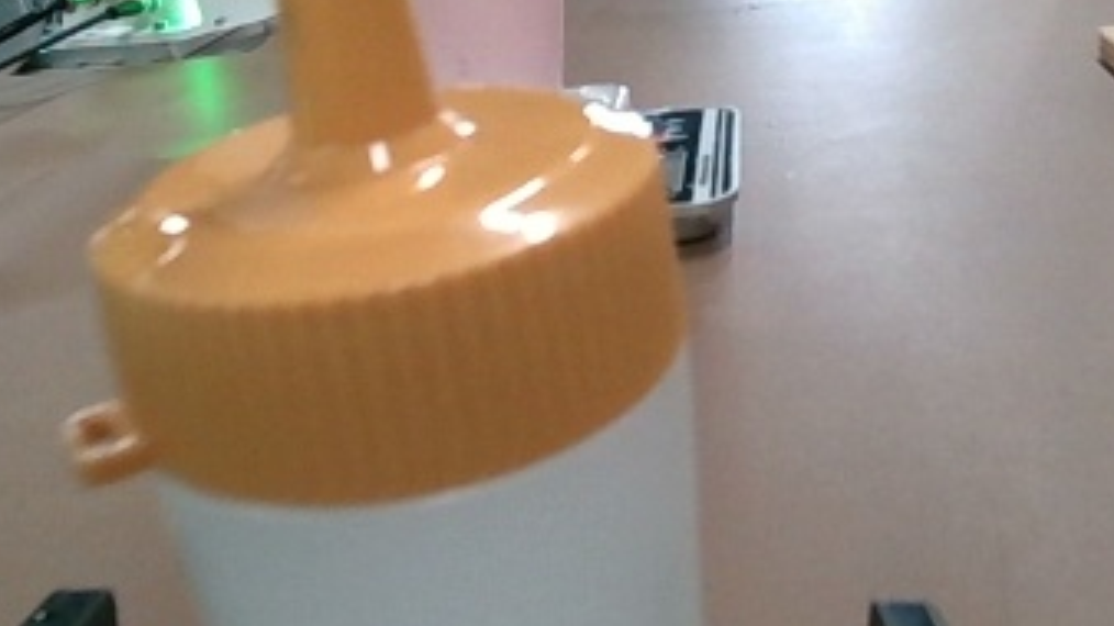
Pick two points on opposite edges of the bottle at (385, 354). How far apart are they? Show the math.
Real size: about 4.8 cm
Edges: (123, 393), (684, 310)
Apparent size = sqrt((684 - 123)^2 + (393 - 310)^2) = 567 px
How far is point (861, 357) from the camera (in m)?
0.410
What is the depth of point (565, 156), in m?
0.110
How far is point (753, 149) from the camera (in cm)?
63.3
